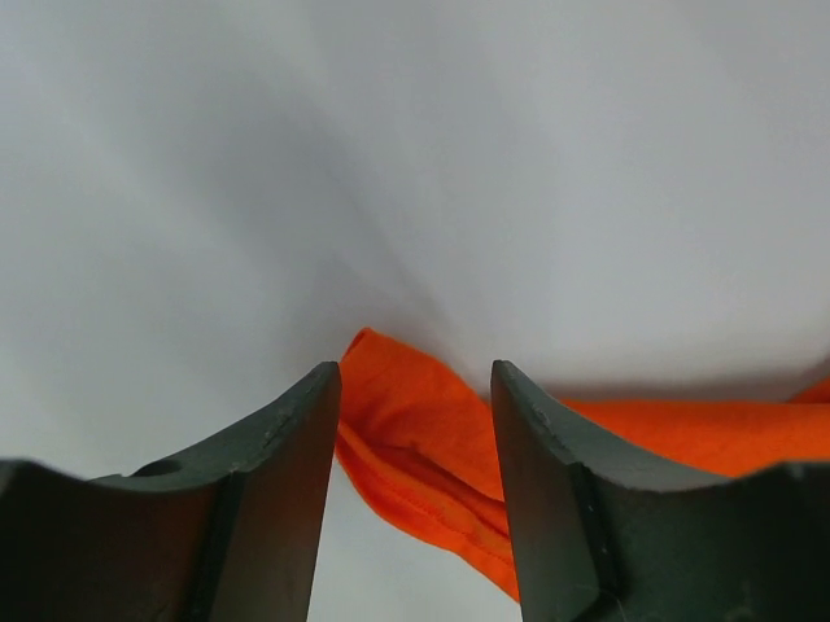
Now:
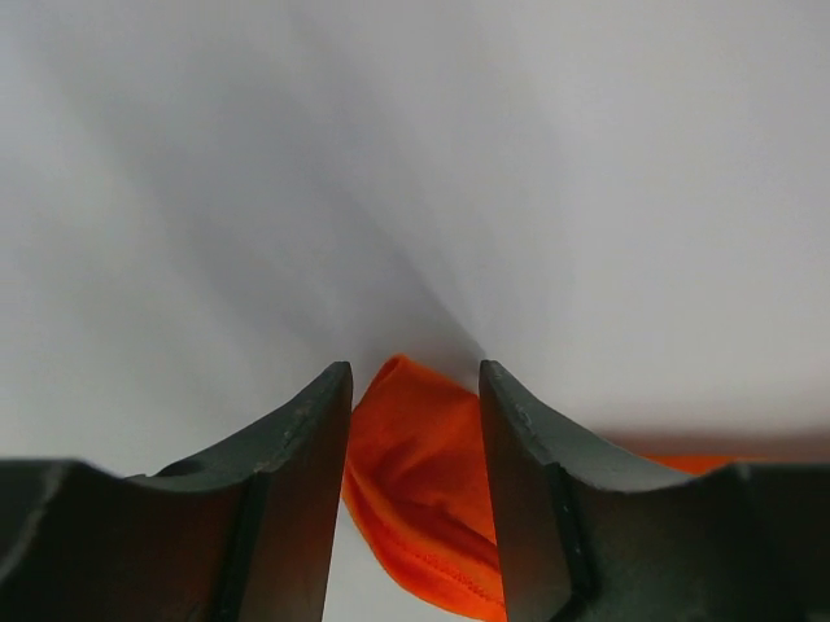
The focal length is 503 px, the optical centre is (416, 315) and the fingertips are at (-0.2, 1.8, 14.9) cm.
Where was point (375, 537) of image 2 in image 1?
[355, 472]
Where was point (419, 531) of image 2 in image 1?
[396, 470]
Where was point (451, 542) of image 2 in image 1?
[424, 479]
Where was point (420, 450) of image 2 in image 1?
[396, 398]
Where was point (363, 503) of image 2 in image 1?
[345, 445]
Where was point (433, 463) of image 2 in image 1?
[407, 409]
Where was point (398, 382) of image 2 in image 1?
[368, 350]
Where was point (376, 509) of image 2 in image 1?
[358, 452]
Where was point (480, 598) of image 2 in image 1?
[447, 529]
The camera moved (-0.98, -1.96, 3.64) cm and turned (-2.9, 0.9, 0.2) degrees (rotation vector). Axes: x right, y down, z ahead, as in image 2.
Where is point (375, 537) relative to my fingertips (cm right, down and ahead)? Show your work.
Match in image 1: (355, 472)
Lens distortion: small
Without the rotation = (355, 472) rotated by (2.9, -0.9, -0.2) degrees = (348, 445)
Parallax in y = 445 − 537 = -92 px
Pixels from centre = 445 − 315 = 130 px
Depth = (focal length × move down − pixels from centre × move ahead) / parallax = (503 × (-1.96) − 130 × 3.64) / (-92) = (-985.88 − 473.2) / (-92) = -1459.08 / (-92) = 15.9 cm
Right of the camera = (x − centre x) × depth / focal length = (375 − 416) × 15.9 / 503 = -1.3 cm
Down from the camera = (y − centre y) × depth / focal length = (537 − 315) × 15.9 / 503 = 7.0 cm
From the fingertips = (right, down, depth) − fingertips = (-1.3, 7.0, 15.9) − (-0.2, 1.8, 14.9) = (-1.1, 5.2, 1.0) cm
Between the fingers? no
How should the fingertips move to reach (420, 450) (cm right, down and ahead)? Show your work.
Match in image 1: (396, 398)
Lens distortion: small
Without the rotation = (396, 398) rotated by (2.9, -0.9, -0.2) degrees = (388, 372)
Parallax in y = 372 − 450 = -78 px
Pixels from centre = 372 − 315 = 57 px
Depth = (focal length × move down − pixels from centre × move ahead) / parallax = (503 × (-1.96) − 57 × 3.64) / (-78) = (-985.88 − 207.48) / (-78) = -1193.36 / (-78) = 15.3 cm
Right of the camera = (x − centre x) × depth / focal length = (420 − 416) × 15.3 / 503 = 0.1 cm
Down from the camera = (y − centre y) × depth / focal length = (450 − 315) × 15.3 / 503 = 4.1 cm
From the fingertips = (right, down, depth) − fingertips = (0.1, 4.1, 15.3) − (-0.2, 1.8, 14.9) = (0.3, 2.3, 0.4) cm
Between the fingers? maybe
